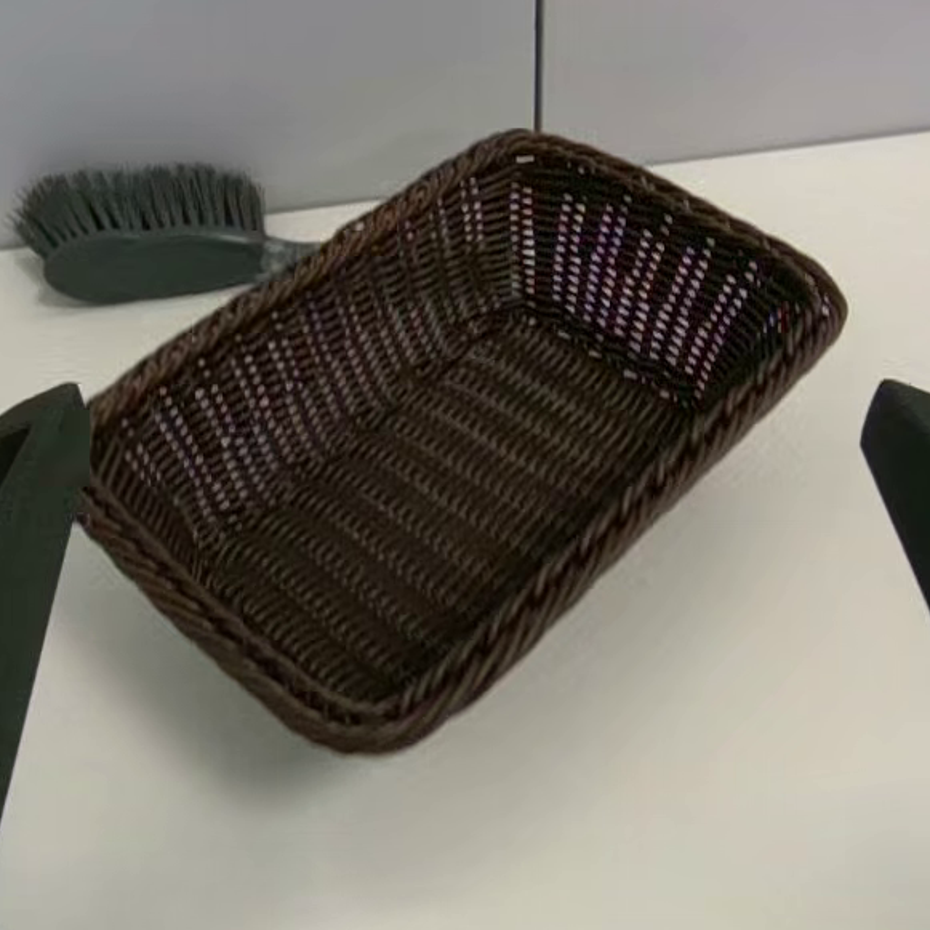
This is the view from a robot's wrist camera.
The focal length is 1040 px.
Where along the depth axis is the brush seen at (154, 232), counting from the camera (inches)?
23.4 inches
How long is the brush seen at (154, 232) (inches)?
5.9 inches
